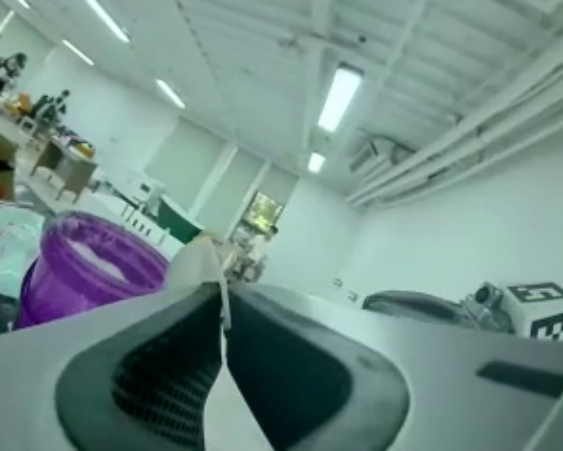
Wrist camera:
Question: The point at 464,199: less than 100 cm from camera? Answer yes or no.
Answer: no

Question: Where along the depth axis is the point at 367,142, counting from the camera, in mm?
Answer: Roughly 3515 mm.

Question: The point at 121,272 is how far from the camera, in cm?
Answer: Approximately 29.0 cm.

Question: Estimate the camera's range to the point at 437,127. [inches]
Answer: It's 99.6 in away.

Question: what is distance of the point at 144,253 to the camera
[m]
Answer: Roughly 0.315 m.

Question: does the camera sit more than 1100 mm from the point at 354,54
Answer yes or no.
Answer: yes

